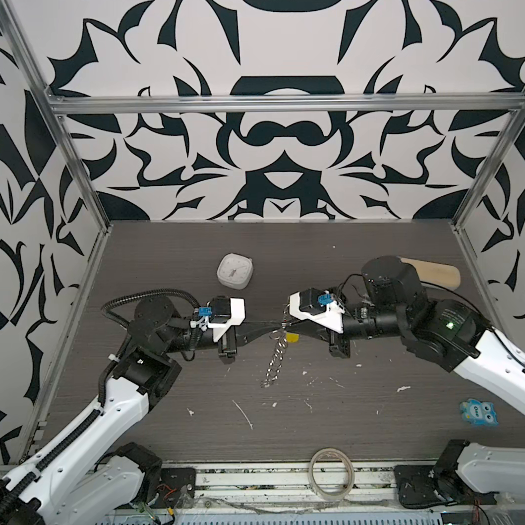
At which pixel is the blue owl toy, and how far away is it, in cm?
(484, 414), 83.3 cm
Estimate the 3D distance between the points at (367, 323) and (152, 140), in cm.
79.7
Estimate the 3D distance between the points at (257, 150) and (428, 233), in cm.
61.6
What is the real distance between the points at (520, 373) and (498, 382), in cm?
2.6
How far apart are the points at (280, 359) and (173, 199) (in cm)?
75.3
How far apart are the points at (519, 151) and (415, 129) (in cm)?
27.8
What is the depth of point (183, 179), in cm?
114.9
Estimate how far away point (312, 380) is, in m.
0.900
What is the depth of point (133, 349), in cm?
59.7
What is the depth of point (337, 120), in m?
1.007
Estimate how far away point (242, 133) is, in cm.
103.3
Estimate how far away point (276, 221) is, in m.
1.255
